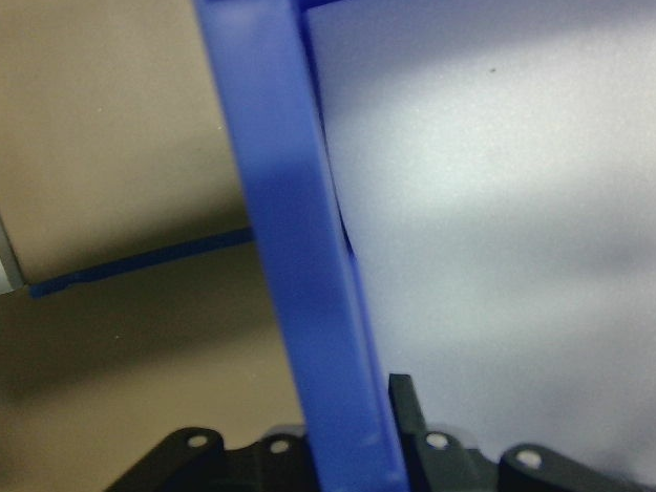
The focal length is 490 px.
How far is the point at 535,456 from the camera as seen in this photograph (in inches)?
4.11

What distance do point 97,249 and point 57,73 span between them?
11.2cm

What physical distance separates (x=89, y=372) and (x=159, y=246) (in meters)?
0.111

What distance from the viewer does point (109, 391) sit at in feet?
1.150

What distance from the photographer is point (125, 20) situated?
292mm

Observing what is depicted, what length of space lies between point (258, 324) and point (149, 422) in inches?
4.48

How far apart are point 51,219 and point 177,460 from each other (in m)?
0.272

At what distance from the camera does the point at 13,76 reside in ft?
0.997

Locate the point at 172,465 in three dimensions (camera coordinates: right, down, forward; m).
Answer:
(-0.033, 0.047, 0.104)

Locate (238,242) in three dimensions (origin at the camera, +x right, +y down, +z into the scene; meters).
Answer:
(-0.059, -0.002, 0.319)

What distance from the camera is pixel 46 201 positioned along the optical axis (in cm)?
32.1

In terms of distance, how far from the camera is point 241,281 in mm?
325

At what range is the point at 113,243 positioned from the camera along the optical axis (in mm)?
325

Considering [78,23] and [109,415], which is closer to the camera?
[78,23]

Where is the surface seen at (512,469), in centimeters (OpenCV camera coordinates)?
(3.8, 4.6, 9.9)

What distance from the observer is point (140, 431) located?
35.6 centimetres

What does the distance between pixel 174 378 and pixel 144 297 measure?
0.062 meters

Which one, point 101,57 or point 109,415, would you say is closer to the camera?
point 101,57

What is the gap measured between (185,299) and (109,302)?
0.053m

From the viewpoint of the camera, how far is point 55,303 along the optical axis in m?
0.337
